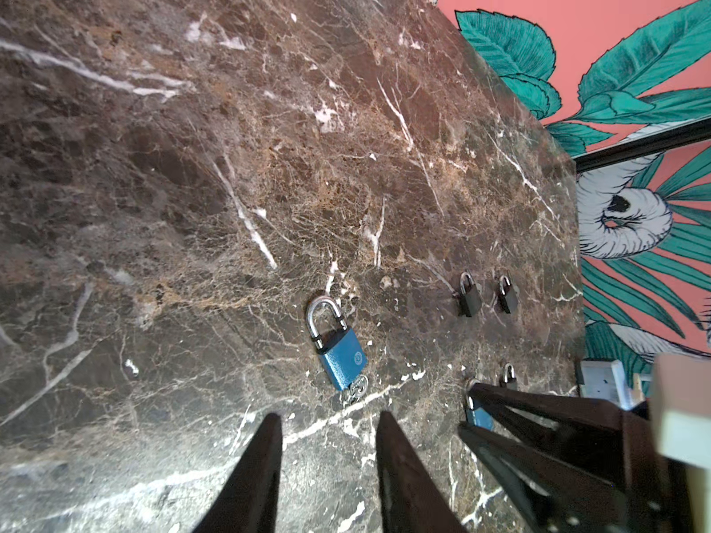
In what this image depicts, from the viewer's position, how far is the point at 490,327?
44.2 centimetres

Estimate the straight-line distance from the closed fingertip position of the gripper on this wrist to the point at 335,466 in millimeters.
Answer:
192

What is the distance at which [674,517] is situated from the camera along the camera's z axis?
16.5cm

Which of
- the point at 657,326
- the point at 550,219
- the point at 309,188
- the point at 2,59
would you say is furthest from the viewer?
the point at 657,326

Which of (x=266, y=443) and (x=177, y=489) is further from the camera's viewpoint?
(x=177, y=489)

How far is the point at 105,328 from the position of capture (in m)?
0.157

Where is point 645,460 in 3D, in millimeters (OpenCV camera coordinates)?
(153, 97, 181)

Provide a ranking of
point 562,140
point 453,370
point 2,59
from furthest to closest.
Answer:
1. point 562,140
2. point 453,370
3. point 2,59

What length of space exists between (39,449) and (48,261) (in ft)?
0.293

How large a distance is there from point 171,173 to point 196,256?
0.053 metres

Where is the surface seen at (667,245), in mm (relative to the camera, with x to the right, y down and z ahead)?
(638, -41, 690)

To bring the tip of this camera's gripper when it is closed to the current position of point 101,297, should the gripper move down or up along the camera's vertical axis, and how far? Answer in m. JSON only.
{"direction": "up", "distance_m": 0.031}

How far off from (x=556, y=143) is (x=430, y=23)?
444mm

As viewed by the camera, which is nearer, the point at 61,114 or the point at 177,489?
the point at 61,114

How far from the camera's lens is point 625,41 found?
51.9 centimetres

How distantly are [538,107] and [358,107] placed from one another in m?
0.539

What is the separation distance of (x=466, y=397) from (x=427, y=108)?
33.7 centimetres

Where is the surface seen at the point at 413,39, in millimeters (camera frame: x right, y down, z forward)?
(70, -265, 374)

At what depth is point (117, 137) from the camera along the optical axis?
166 mm

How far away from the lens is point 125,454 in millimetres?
160

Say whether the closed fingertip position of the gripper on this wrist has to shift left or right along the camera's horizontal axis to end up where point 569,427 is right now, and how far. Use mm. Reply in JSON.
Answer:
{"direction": "right", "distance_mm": 145}

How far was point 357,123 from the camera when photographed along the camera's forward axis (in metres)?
0.300

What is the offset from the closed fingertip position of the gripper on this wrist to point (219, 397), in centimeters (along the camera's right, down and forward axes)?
(-8.2, 3.5, 10.1)

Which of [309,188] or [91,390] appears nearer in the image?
[91,390]

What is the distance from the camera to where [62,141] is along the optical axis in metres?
0.148

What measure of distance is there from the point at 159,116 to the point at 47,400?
0.165 m

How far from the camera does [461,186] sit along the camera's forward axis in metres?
0.421
